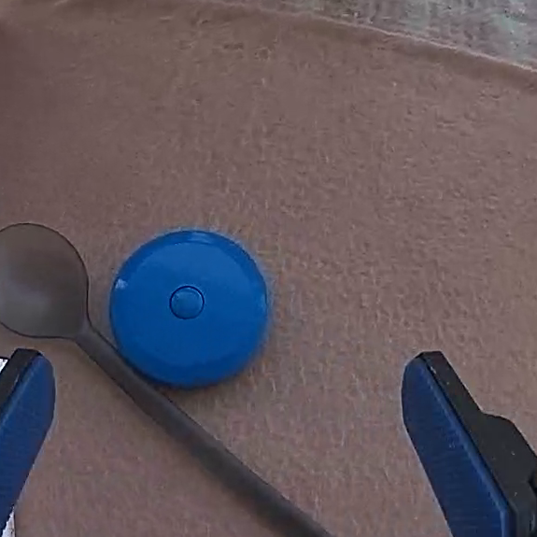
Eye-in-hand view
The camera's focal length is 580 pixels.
Listing them left to right as the camera sees them, which should I name first, the grey spoon at x=34, y=276 or the blue disc at x=189, y=302?

The grey spoon

Suppose the grey spoon at x=34, y=276 leans over sideways onto the blue disc at x=189, y=302. Which side of the grey spoon at x=34, y=276 should be propped, right or left, camera's view?

Right

